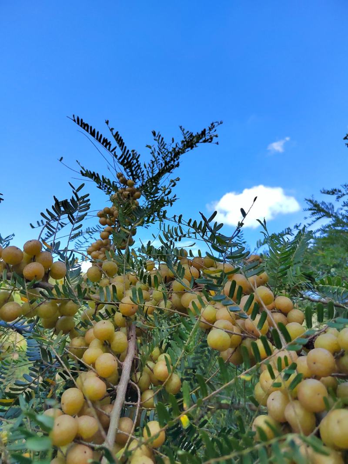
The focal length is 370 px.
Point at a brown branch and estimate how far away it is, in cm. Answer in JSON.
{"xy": [122, 389], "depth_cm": 30.5}
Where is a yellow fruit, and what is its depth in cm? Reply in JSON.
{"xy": [312, 395], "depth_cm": 22.5}
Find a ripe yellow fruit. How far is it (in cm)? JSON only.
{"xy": [299, 418], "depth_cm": 22.9}
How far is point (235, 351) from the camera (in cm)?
31.2
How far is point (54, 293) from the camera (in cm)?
37.8
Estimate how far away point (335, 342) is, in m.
0.248
